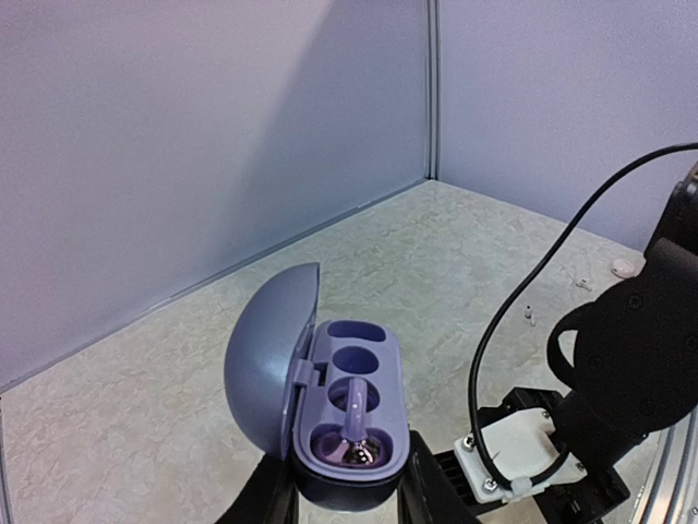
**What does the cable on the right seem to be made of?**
It seems to be a wire covered in black plastic or rubber.

**i need the depth for the case at (x=349, y=425)
No need to be exact. Use a full sentence.**
The camera's distance to the case at (x=349, y=425) comes out to 8 cm.

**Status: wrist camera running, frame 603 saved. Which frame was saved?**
Frame 603 was saved.

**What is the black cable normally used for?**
Carrying power or signals.

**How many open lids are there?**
Just one.

**For this image, is the camera closer to pixel (x=364, y=381) or not, when compared with pixel (x=97, y=154)?**
Yep

